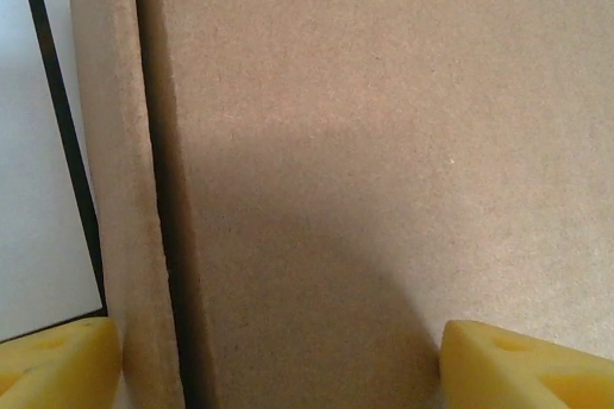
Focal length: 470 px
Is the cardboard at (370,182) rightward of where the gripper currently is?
yes
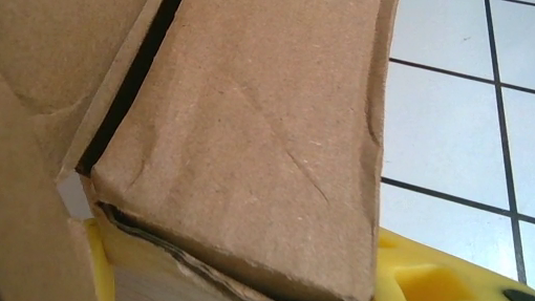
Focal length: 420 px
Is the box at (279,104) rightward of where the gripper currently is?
yes
